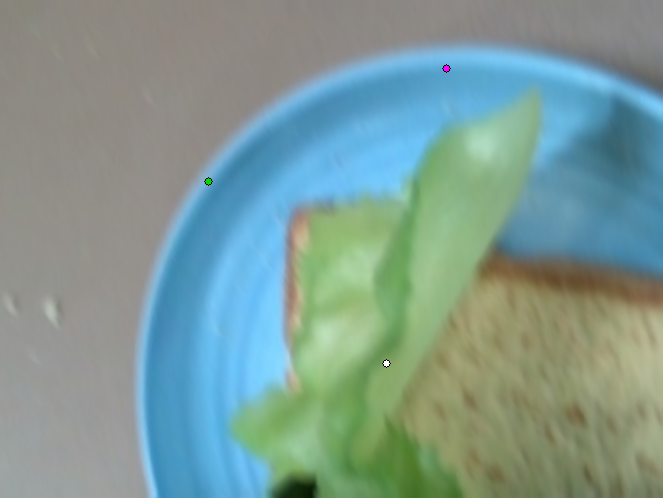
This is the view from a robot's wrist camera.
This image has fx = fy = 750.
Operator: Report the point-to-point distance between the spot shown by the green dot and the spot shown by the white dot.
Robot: ~9.1cm
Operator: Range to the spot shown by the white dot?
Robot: It's about 14.1cm away.
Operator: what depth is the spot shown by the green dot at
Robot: Roughly 21.0cm.
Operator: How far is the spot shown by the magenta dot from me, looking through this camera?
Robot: It's about 17.2cm away.
